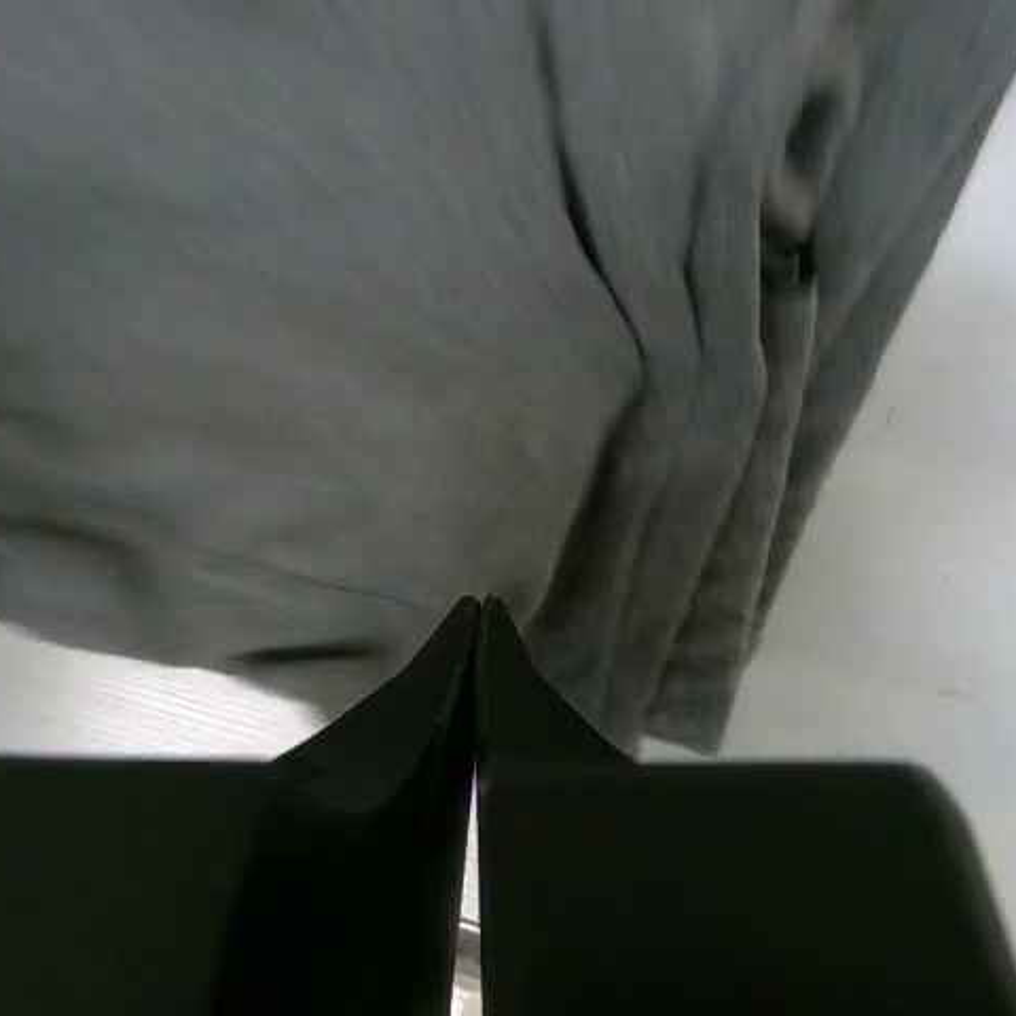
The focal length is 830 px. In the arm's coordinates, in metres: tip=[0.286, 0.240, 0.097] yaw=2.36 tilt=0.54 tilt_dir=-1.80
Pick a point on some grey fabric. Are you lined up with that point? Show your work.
Grey fabric: at (333, 318)
Where the gripper would land: (572, 476)
Gap right in the picture ~ -0.065 m
Gap up in the picture ~ 0.036 m
Picture right, in the arm's axes = (cos(yaw), sin(yaw)) = (cos(2.36), sin(2.36)) = (-0.710, 0.704)
Picture up, in the arm's axes = (-sin(yaw), cos(yaw)) = (-0.704, -0.710)
Move = gap right * picture right + gap up * picture up = -0.065 * (-0.710, 0.704) + 0.036 * (-0.704, -0.710) = (0.021, -0.071) m
New position = tip + move = (0.286, 0.240) + (0.021, -0.071) = (0.307, 0.169) m
Distance to move = sqrt(0.021**2 + (-0.071)**2) = 0.074 m
Lined up (within 0.02 m)? 0.074 >= 0.02, so no
